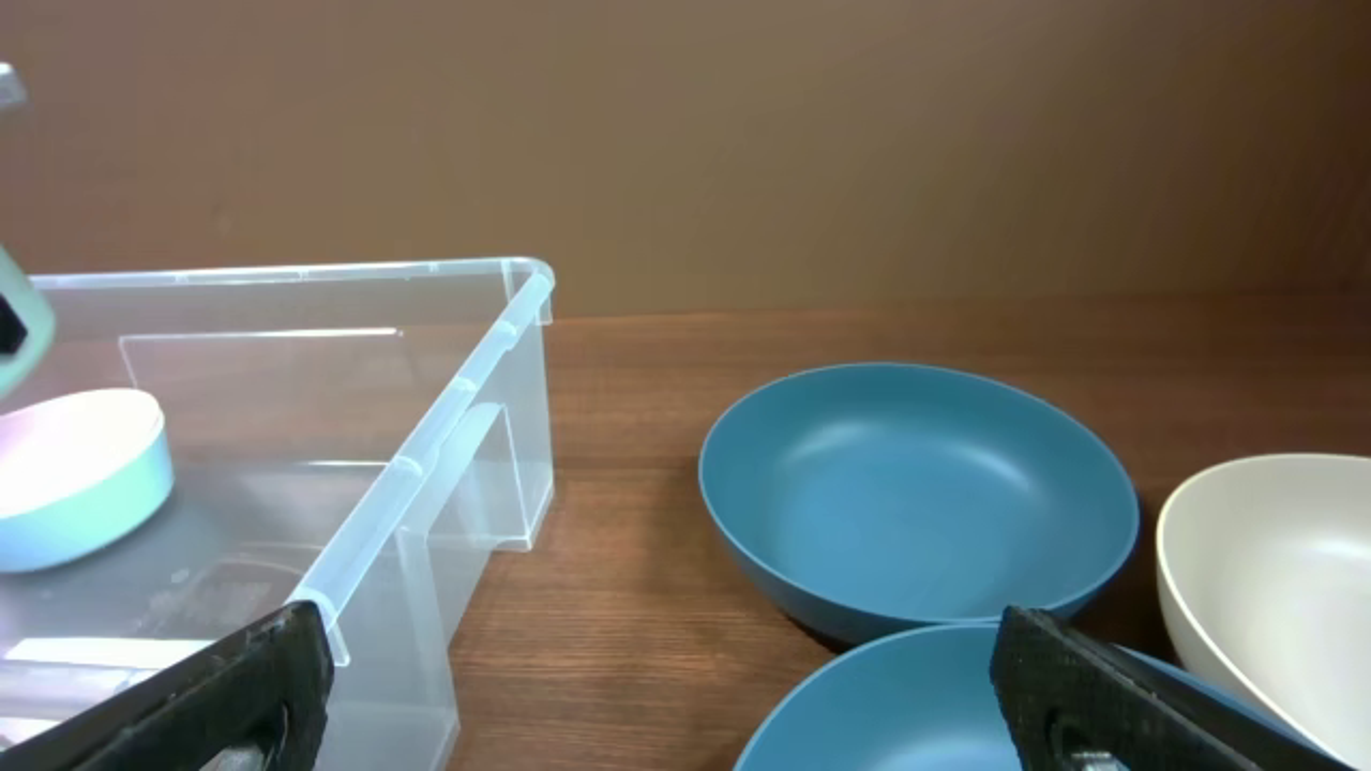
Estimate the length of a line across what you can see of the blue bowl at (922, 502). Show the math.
Physical span ≈ 19.2 cm
Opposite edges: (717, 523), (1118, 467)
Apparent span = √((1118 − 717)² + (523 − 467)²) = 405 px
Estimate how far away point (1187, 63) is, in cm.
50.6
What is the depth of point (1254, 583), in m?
0.306
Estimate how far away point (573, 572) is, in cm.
35.6
